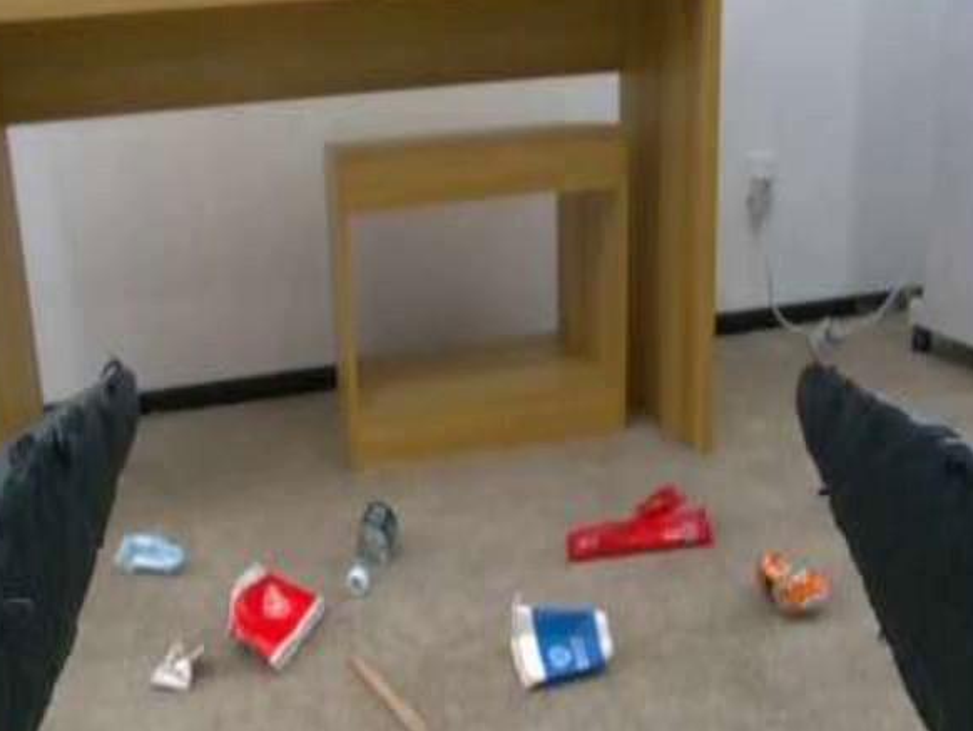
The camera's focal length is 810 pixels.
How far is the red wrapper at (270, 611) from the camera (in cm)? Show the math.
Physical size ~ 11.1 cm
Opposite edges: (246, 644), (292, 582)
Apparent size = sqrt((292 - 246)**2 + (644 - 582)**2) = 77 px
Distance = focal length * physical size / apparent size = 810 * 11.1 / 77 = 116.8 cm
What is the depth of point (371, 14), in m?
1.639
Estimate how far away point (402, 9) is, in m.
1.645
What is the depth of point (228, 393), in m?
2.007
